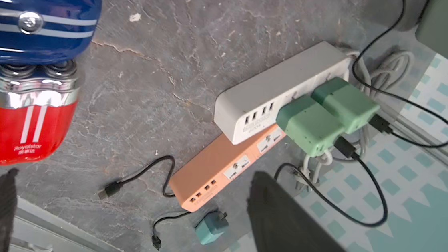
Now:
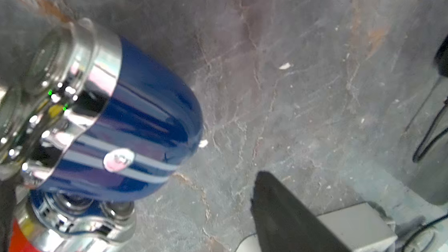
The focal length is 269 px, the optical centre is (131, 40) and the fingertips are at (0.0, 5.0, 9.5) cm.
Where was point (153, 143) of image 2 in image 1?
[54, 4]
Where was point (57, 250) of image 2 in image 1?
[20, 106]
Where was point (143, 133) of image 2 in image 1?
out of view
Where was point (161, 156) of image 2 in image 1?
[67, 13]
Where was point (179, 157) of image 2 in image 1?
[90, 14]
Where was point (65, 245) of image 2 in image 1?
[24, 100]
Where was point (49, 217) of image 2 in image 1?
[1, 84]
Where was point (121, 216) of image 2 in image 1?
[66, 74]
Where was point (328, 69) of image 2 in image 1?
out of view
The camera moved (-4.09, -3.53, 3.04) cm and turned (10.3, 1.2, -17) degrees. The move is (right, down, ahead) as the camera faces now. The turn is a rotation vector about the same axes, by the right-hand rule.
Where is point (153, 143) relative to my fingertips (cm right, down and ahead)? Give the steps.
In image 1: (54, 4)
Lens distortion: small
Corrected for the turn = (54, 4) rotated by (-10.3, -1.2, 17) degrees = (56, 30)
Parallax in y = 30 - 143 = -113 px
Pixels from centre = 30 - 40 = -10 px
Depth = (focal length * move down - pixels from centre * move ahead) / parallax = (269 * (-3.53) - (-10) * 3.04) / (-113) = (-949.57 - (-30.4)) / (-113) = -919.17 / (-113) = 8.1 cm
Right of the camera ≈ 0.7 cm
Down from the camera ≈ 2.9 cm
From the fingertips = (right, down, depth) - fingertips = (0.7, 2.9, 8.1) - (0.0, 5.0, 9.5) = (0.7, -2.1, -1.4) cm
Would the fingertips close on that exact spot? no
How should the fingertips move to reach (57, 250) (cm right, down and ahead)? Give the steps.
In image 1: (20, 106)
Lens distortion: small
Corrected for the turn = (20, 106) rotated by (-10.3, -1.2, 17) degrees = (-15, 121)
Parallax in y = 121 - 250 = -129 px
Pixels from centre = 121 - 40 = 81 px
Depth = (focal length * move down - pixels from centre * move ahead) / parallax = (269 * (-3.53) - 81 * 3.04) / (-129) = (-949.57 - 246.24) / (-129) = -1195.81 / (-129) = 9.3 cm
Right of the camera ≈ -2.6 cm
Down from the camera ≈ 6.8 cm
From the fingertips = (right, down, depth) - fingertips = (-2.6, 6.8, 9.3) - (0.0, 5.0, 9.5) = (-2.6, 1.8, -0.2) cm
Would the fingertips close on that exact spot? maybe
